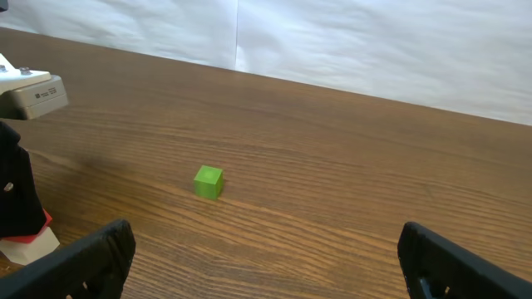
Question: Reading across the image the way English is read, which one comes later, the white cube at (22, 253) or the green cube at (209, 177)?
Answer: The green cube.

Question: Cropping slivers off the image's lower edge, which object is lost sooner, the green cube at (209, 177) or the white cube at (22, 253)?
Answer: The white cube.

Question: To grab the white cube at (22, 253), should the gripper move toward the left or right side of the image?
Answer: Left.

